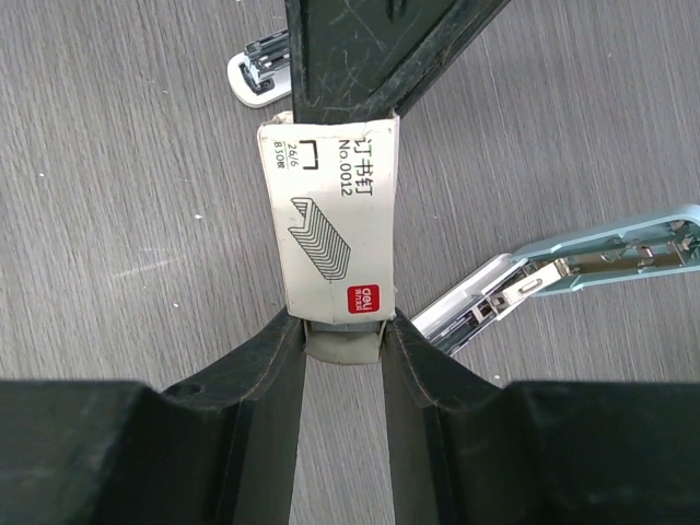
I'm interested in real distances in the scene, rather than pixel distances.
Between the spot at pixel column 236, row 365 and the spot at pixel column 148, row 76, the distance is 0.20 meters.
The distance of the spot at pixel column 200, row 115 from the spot at pixel column 106, row 230 is about 0.08 meters.
The spot at pixel column 232, row 98 is at a depth of 0.24 meters.
Ranking the spot at pixel column 236, row 365 and the spot at pixel column 148, row 76 by depth, the farther comes out as the spot at pixel column 148, row 76.
The distance between the lens and the spot at pixel column 106, row 230 is 0.22 meters.
